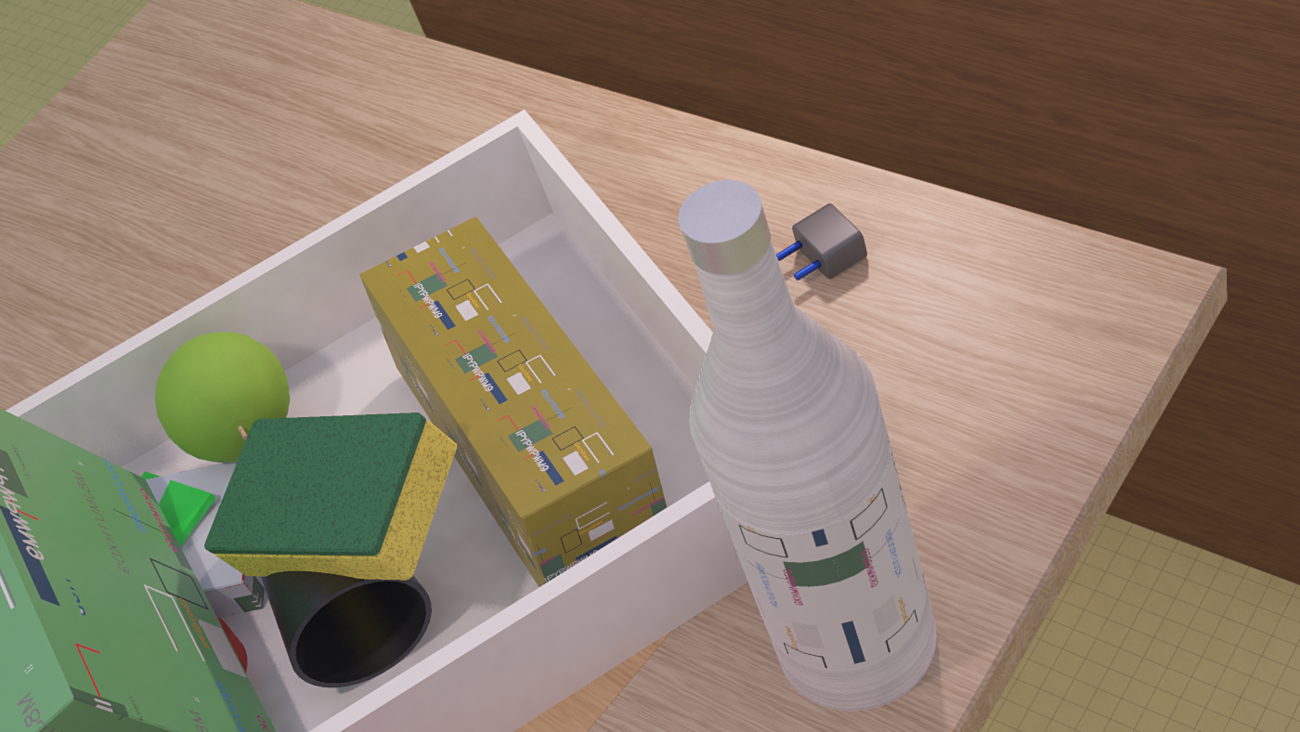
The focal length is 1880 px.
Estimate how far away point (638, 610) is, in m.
0.895
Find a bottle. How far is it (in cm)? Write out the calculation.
Location: (802, 471)
Edges: (704, 468), (883, 421)
Size in pixels = sqrt((883 - 704)**2 + (468 - 421)**2) = 185 px
Physical size ~ 7.3 cm
Distance from the camera = focal length * physical size / size in pixels = 1880 * 7.3 / 185 = 74.2 cm
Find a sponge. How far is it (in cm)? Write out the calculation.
Location: (332, 495)
Edges: (328, 572), (332, 416)
Size in pixels = sqrt((332 - 328)**2 + (572 - 416)**2) = 156 px
Physical size ~ 7.8 cm
Distance from the camera = focal length * physical size / size in pixels = 1880 * 7.8 / 156 = 94.0 cm
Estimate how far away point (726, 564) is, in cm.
90.7
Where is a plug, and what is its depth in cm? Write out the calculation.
Location: (826, 242)
Edges: (803, 219), (837, 274)
Size in pixels = sqrt((837 - 803)**2 + (274 - 219)**2) = 65 px
Physical size ~ 3.6 cm
Distance from the camera = focal length * physical size / size in pixels = 1880 * 3.6 / 65 = 104.1 cm
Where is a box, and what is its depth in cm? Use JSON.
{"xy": [513, 399], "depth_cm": 92.6}
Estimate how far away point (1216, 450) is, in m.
1.437
